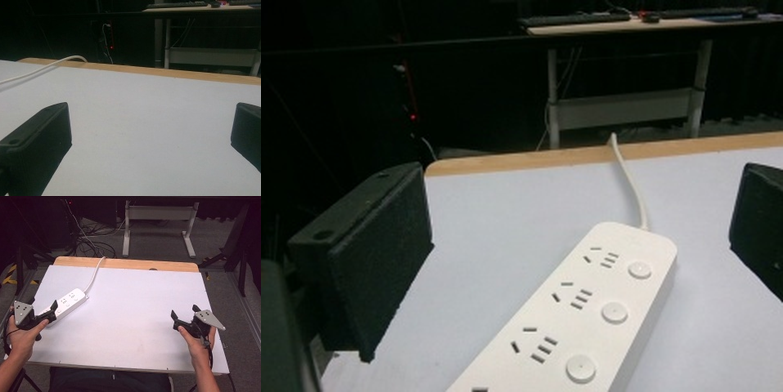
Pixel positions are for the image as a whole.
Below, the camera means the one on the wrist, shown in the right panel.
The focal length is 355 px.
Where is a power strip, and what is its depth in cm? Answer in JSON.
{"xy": [577, 325], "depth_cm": 20.3}
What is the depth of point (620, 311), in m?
0.21
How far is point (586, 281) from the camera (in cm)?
23.4
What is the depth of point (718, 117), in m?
2.72
